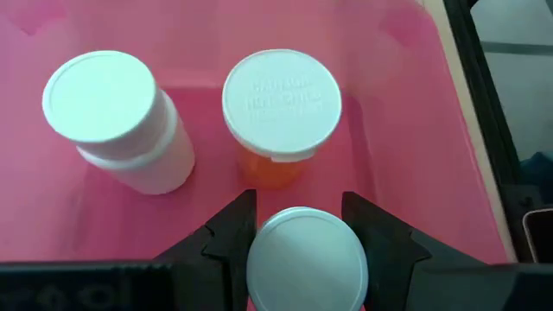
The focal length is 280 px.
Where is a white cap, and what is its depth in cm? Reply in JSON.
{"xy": [281, 103], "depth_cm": 9.8}
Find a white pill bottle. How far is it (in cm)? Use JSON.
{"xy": [121, 112], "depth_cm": 8.9}
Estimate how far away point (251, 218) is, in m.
0.087
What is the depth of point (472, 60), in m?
0.205
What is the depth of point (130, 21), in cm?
19.1
